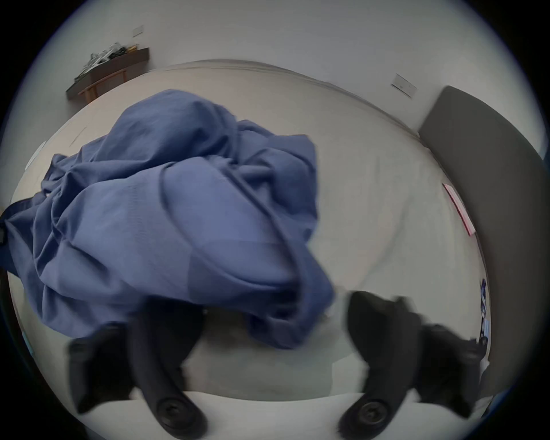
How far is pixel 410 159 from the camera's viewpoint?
349 millimetres

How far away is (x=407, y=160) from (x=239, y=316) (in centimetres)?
50.8

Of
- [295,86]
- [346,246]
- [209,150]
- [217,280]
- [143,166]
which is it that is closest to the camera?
[217,280]

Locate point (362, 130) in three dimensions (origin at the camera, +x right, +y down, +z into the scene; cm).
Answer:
(22.5, -23.0, 33.8)

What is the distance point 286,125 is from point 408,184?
0.873ft

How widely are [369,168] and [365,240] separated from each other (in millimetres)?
150

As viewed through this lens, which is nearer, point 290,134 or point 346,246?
point 346,246

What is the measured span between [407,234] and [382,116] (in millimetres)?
789

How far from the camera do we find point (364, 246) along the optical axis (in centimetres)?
14.8

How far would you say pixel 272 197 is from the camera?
0.343 ft

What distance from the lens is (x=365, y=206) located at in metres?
0.180

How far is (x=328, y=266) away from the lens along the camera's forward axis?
0.129 meters

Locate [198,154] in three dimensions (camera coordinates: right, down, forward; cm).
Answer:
(-5.9, -5.0, 10.8)

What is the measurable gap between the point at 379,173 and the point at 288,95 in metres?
0.335

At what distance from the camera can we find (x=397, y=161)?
29.7 centimetres

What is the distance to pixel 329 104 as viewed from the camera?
1.319ft

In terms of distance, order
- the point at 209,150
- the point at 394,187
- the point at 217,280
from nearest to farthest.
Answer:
the point at 217,280
the point at 209,150
the point at 394,187

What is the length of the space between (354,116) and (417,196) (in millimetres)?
323

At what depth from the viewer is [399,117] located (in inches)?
29.78

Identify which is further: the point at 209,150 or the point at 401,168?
the point at 401,168

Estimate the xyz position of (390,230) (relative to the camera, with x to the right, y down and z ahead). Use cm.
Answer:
(14.4, 1.3, 16.9)

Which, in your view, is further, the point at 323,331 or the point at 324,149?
the point at 324,149

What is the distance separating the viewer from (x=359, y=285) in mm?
124
